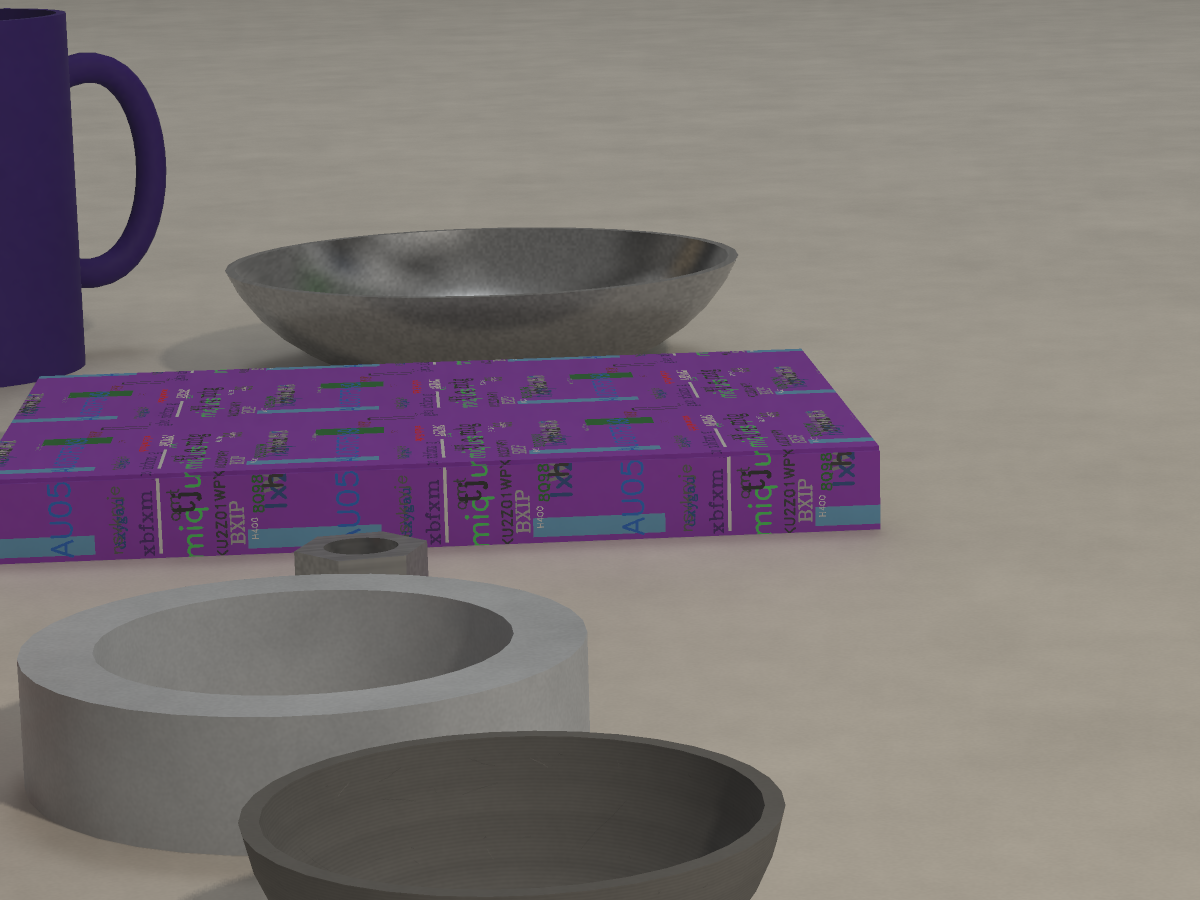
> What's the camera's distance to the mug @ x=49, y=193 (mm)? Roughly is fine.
1005 mm.
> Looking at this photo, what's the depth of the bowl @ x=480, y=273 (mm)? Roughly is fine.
1070 mm.
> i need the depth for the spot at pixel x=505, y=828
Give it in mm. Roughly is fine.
505 mm.
